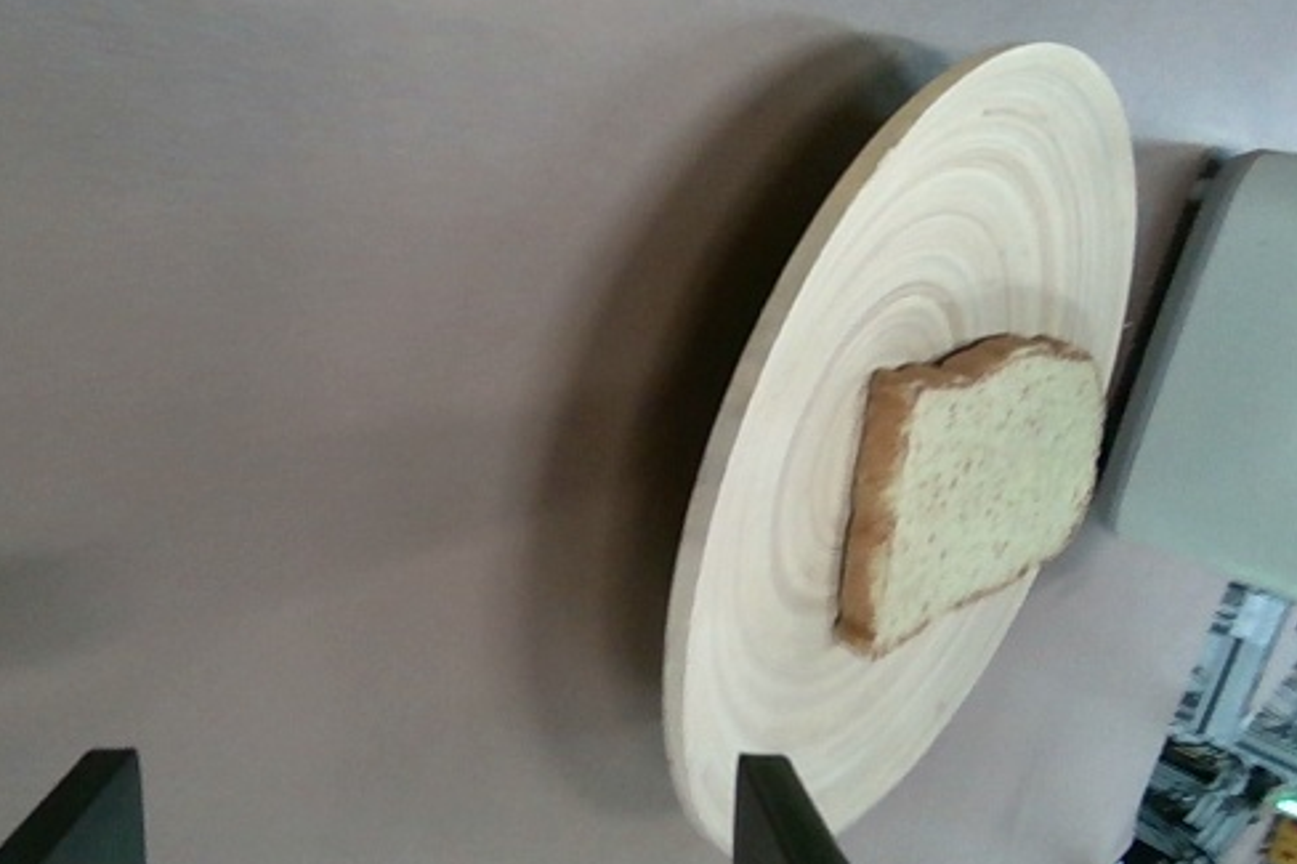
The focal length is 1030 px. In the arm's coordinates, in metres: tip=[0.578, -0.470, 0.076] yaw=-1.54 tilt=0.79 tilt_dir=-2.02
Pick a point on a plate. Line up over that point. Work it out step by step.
Plate: pixel (982, 221)
Where the gripper would land: (203, 611)
Gap right in the image ≈ 0.294 m
Gap up in the image ≈ 0.038 m
Image right, in the arm's axes = (cos(yaw), sin(yaw)) = (cos(-1.54), sin(-1.54)) = (0.031, -1.000)
Image up, in the arm's axes = (-sin(yaw), cos(yaw)) = (1.000, 0.031)
Move = gap right × image right + gap up × image up = 0.294 × (0.031, -1.000) + 0.038 × (1.000, 0.031) = (0.047, -0.293) m
New position = tip + move = (0.578, -0.470) + (0.047, -0.293) = (0.625, -0.763) m
Distance to move = √(0.047² + (-0.293)²) = 0.297 m
Lined up already (within 0.02 m)? 0.297 ≥ 0.02, so no
